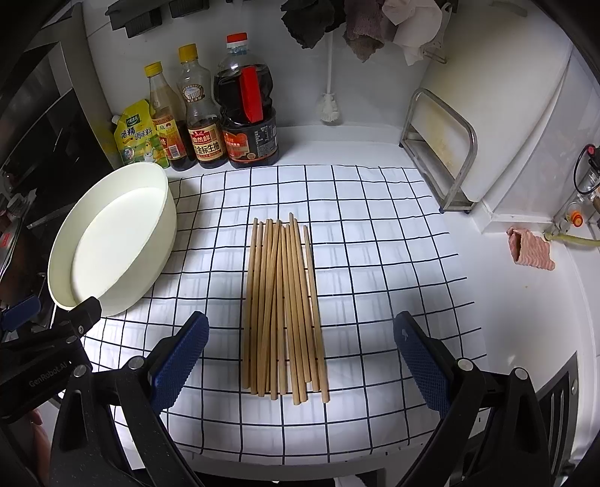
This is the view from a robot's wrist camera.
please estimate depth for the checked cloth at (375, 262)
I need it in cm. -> 30.6 centimeters, roughly.
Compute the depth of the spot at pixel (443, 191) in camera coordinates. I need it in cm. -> 35.7 centimeters.
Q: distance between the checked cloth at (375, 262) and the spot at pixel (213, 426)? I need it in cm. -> About 29.5 centimeters, straight-line.
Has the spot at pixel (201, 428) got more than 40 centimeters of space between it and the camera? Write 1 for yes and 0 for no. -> 0
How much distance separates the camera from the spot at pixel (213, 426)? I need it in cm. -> Roughly 19.5 centimeters from the viewpoint.
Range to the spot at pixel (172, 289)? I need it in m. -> The spot at pixel (172, 289) sits about 0.286 meters away.
